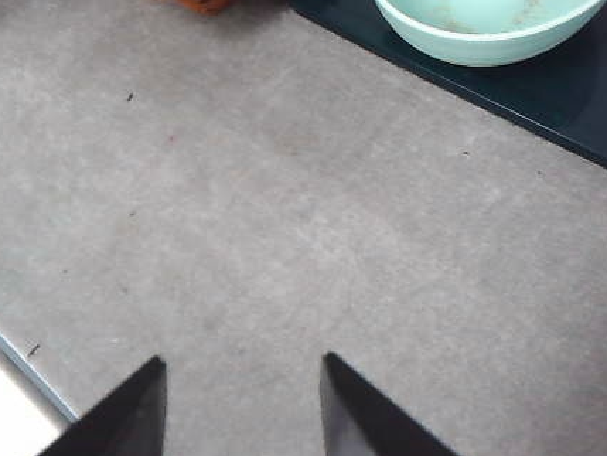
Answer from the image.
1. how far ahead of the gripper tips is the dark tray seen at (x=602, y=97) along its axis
8 inches
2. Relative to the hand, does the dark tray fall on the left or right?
right
